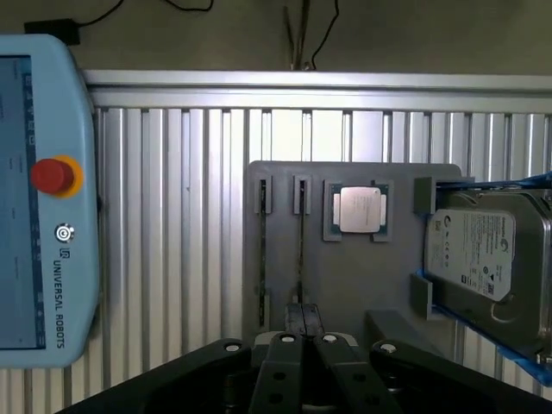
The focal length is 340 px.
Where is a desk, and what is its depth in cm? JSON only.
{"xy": [172, 224], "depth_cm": 33.9}
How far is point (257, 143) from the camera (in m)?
0.34
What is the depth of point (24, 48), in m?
0.29
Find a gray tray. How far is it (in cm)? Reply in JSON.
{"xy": [362, 285], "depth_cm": 33.1}
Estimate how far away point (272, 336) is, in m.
0.11
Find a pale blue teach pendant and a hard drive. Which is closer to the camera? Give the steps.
Pale blue teach pendant: pixel (69, 113), depth ≈ 29.2 cm
Hard drive: pixel (487, 259), depth ≈ 23.1 cm
Comparison: 23.1 < 29.2
Closer to the camera: hard drive
